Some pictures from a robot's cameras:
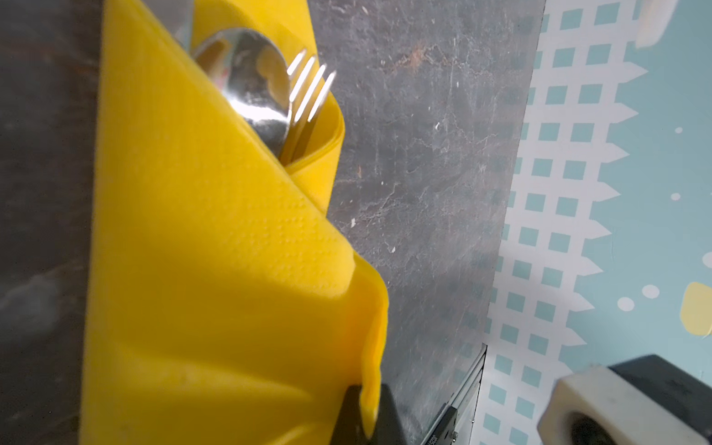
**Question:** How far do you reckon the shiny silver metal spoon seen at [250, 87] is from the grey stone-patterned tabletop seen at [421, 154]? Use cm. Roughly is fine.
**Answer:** 15

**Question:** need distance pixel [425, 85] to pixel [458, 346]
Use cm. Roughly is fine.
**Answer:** 33

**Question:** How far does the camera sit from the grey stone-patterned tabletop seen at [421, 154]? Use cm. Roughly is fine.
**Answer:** 21

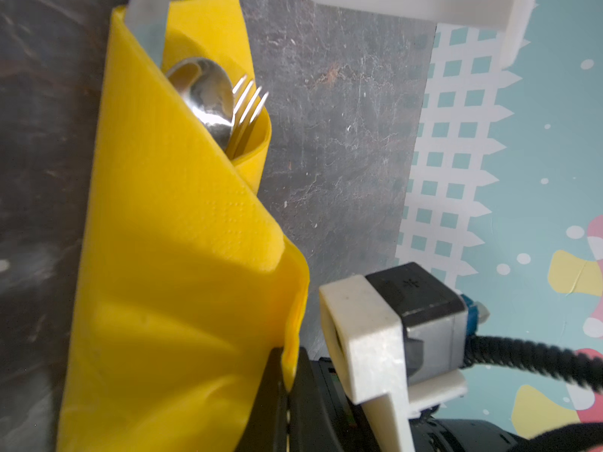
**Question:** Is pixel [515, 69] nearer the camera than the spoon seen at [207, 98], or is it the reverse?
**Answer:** spoon seen at [207, 98]

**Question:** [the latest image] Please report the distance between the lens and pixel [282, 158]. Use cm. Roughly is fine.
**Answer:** 16

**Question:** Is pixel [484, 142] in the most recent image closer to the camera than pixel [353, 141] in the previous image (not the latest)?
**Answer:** Nope

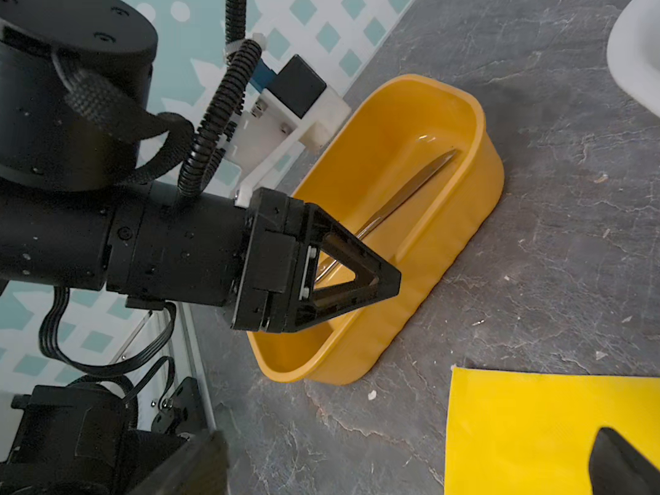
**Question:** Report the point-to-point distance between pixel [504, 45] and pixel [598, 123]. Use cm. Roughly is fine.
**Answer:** 15

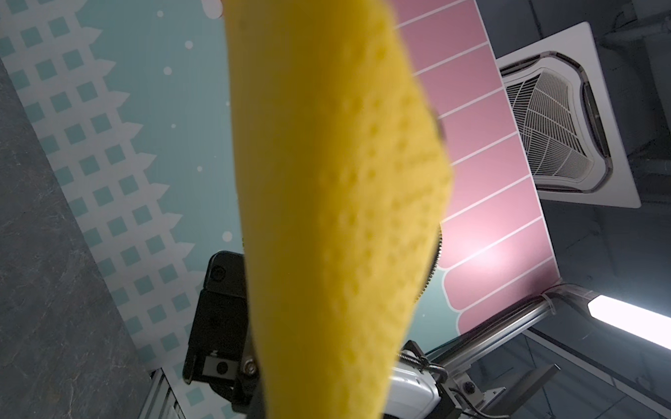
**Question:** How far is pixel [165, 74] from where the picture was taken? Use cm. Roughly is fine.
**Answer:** 60

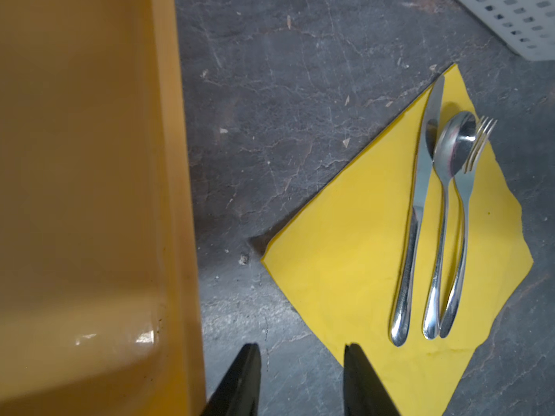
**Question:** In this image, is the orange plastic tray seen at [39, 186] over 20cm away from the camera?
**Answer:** Nope

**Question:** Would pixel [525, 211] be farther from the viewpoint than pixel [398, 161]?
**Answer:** Yep

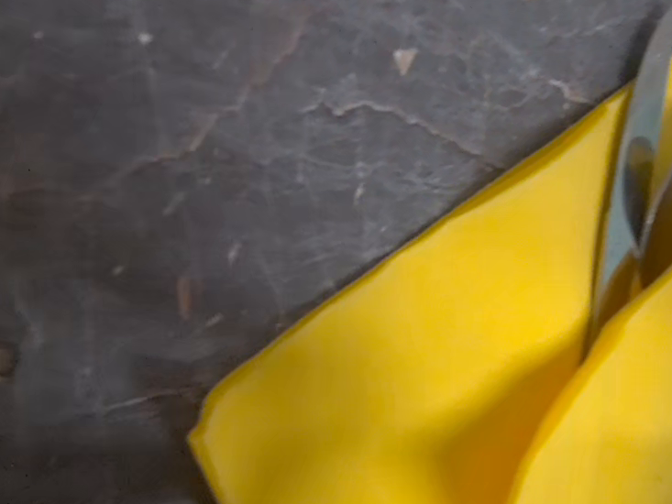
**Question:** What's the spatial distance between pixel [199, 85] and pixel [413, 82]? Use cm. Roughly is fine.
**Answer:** 5

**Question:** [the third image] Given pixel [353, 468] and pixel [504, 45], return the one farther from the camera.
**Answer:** pixel [504, 45]

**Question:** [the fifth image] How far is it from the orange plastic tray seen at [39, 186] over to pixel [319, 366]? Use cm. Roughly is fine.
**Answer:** 18

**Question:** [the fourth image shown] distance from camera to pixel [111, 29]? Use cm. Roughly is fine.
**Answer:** 56

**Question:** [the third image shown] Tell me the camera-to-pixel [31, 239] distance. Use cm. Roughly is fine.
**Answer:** 20

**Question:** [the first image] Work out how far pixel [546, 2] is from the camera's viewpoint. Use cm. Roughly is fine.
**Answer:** 54

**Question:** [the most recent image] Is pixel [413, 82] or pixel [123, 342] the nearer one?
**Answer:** pixel [123, 342]

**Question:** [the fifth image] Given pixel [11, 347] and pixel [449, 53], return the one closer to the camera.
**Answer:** pixel [11, 347]

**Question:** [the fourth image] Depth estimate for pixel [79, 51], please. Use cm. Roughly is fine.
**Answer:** 55

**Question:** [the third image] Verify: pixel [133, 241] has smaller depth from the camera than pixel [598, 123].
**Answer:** Yep

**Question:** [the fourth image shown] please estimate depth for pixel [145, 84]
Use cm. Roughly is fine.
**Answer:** 59

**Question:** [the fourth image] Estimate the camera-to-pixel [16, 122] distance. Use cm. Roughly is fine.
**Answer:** 47

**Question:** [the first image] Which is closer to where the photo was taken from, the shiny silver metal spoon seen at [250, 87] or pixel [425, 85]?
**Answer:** shiny silver metal spoon seen at [250, 87]

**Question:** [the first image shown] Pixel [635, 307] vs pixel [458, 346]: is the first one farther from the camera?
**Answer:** Yep

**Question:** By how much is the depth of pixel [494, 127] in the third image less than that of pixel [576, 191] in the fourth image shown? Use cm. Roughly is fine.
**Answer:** 177

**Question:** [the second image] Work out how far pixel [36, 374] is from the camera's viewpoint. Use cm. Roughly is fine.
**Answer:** 7

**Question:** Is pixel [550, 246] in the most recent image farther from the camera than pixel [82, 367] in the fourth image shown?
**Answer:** Nope

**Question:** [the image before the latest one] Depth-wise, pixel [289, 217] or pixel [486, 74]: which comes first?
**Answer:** pixel [289, 217]

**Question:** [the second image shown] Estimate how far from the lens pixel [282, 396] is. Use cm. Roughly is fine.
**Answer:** 7

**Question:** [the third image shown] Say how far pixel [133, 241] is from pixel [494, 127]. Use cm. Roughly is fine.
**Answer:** 28

